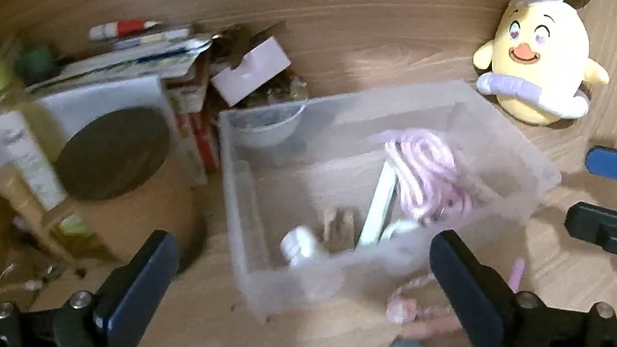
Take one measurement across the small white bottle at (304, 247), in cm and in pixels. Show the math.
Real size ≈ 2.8 cm
Edges: (286, 261), (317, 238)
Size in pixels = √((317 − 286)² + (261 − 238)²) = 39 px
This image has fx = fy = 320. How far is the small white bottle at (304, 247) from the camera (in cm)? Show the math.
Depth = focal length × real size / size in pixels = 320 × 2.8 / 39 = 23.0 cm
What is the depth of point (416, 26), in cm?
38.2
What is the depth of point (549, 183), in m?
0.196
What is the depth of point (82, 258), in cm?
23.2
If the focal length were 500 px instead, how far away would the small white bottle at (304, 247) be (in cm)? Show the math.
Depth = focal length × real size / size in pixels = 500 × 2.8 / 39 = 35.9 cm
